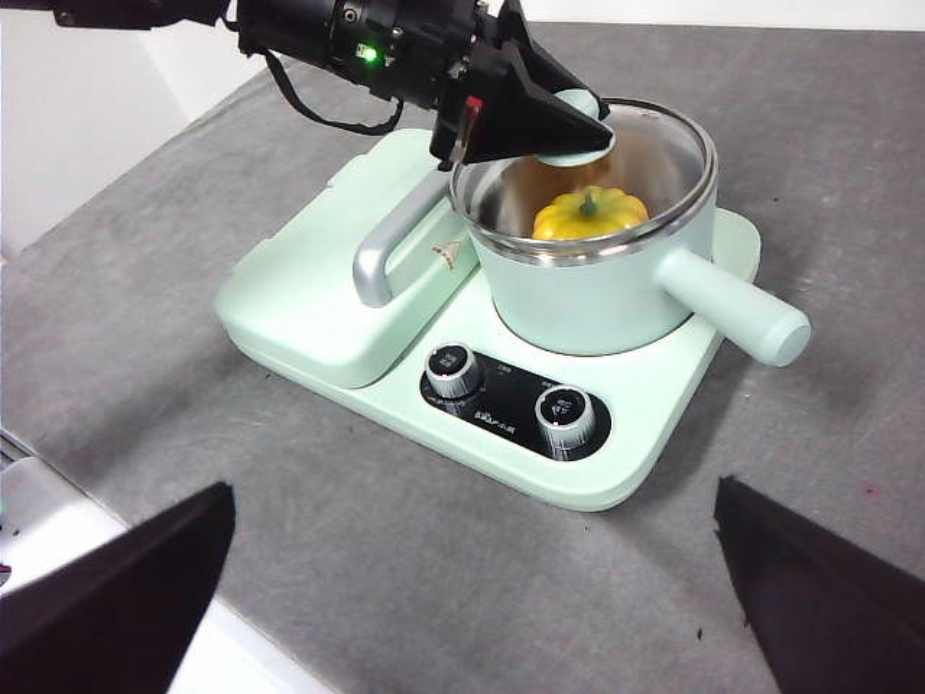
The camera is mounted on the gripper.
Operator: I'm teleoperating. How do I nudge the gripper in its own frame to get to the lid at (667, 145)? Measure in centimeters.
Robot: The fingertips will meet the lid at (667, 145) after a gripper-frame move of 12 centimeters right, 4 centimeters up and 33 centimeters forward.
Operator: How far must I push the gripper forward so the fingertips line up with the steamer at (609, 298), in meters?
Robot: Ignoring sideways offset, the steamer at (609, 298) is ahead of the fingertips along the gripper's axis by 0.26 meters.
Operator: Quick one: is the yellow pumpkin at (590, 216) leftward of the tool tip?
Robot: Nope.
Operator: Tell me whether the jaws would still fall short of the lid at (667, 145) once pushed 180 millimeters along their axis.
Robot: Yep.
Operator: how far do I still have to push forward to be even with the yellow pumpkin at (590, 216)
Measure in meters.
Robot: The along-axis distance from the fingertips to the yellow pumpkin at (590, 216) works out to 0.32 meters.
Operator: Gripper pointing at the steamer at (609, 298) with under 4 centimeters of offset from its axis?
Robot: Nope.
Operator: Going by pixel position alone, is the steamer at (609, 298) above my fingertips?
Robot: Yep.
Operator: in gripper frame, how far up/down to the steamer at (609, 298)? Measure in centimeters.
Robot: For the arm to point straight at the steamer at (609, 298), its up/down shift in gripper coordinates is 4 centimeters down.
